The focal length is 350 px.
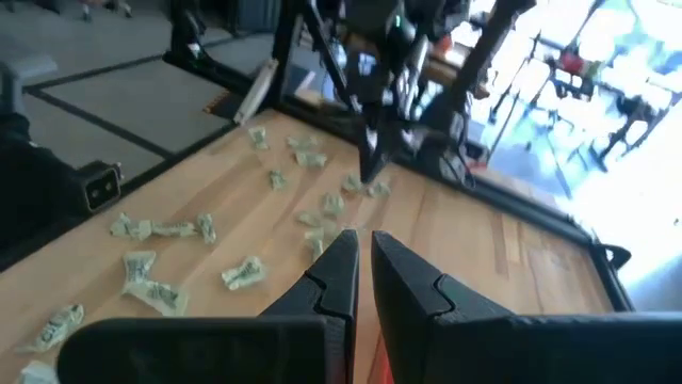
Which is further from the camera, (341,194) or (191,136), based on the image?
(191,136)

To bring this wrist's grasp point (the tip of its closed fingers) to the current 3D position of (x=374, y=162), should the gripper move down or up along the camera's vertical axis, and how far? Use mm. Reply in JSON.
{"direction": "up", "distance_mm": 53}

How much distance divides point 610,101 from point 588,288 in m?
4.214

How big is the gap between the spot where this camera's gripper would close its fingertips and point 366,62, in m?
0.316

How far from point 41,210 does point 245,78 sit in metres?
0.493

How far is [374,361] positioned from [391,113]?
0.280 meters

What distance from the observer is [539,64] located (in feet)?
12.156

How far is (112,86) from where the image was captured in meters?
2.175

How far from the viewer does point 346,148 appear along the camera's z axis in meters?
0.719

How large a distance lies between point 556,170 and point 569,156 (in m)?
0.625

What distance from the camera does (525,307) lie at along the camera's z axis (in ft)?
1.644

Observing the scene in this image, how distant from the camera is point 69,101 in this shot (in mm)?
1923

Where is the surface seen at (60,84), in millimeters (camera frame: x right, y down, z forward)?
(-1648, -618, 2026)

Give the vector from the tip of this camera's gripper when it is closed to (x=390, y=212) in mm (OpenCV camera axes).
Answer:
(76, 21, 480)

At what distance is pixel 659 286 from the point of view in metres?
2.157

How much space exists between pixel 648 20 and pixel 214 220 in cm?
486.5

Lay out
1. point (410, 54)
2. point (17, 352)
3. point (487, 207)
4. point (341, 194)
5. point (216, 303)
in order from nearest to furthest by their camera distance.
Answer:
point (17, 352)
point (216, 303)
point (410, 54)
point (341, 194)
point (487, 207)

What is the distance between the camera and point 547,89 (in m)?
3.812

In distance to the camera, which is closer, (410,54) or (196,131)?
(410,54)

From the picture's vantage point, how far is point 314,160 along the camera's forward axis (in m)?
0.643

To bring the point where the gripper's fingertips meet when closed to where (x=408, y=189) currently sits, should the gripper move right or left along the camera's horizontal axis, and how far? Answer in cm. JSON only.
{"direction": "right", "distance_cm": 12.3}

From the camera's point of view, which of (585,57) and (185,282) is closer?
(185,282)

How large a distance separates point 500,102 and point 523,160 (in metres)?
1.112

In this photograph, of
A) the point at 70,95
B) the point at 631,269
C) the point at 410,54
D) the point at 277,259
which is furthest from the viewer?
the point at 631,269

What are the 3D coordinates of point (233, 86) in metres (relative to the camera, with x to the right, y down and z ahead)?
(-0.236, -0.230, 0.776)

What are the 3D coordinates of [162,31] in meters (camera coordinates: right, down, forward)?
(-1.630, -1.457, 3.172)

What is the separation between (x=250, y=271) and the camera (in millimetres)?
406
